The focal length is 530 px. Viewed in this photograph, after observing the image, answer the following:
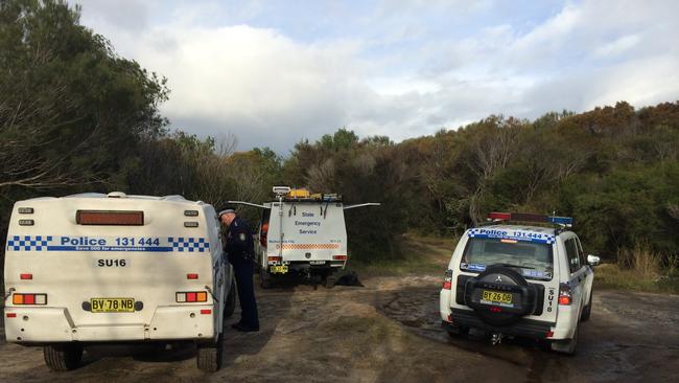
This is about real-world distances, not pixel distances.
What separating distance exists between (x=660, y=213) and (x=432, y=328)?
1544 cm

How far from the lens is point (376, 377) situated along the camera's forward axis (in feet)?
19.4

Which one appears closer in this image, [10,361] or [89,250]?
[89,250]

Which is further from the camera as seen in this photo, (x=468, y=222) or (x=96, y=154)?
(x=468, y=222)

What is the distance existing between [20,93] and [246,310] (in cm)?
794

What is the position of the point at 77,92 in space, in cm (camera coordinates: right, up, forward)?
(-663, 250, 1338)

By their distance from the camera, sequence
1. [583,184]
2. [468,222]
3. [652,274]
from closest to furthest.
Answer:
[652,274] → [583,184] → [468,222]

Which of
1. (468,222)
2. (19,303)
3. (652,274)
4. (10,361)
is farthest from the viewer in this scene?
(468,222)

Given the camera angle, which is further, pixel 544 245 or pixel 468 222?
pixel 468 222

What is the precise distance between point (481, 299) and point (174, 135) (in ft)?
59.2

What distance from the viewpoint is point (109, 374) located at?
584cm

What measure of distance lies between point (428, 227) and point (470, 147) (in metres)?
6.57

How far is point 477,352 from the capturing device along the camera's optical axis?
23.6 ft

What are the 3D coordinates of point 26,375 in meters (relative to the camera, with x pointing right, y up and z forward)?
(-3.43, -2.01, 5.79)

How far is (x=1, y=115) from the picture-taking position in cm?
1182

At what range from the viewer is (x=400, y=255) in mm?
25125

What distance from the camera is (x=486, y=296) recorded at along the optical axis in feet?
22.3

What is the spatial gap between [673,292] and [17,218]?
1590cm

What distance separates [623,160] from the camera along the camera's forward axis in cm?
3309

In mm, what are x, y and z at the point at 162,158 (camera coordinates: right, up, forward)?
(-6540, 1215, 19500)

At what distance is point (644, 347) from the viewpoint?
7.77 m

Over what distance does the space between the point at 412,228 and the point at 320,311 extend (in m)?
29.3

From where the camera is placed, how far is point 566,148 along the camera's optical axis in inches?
1339
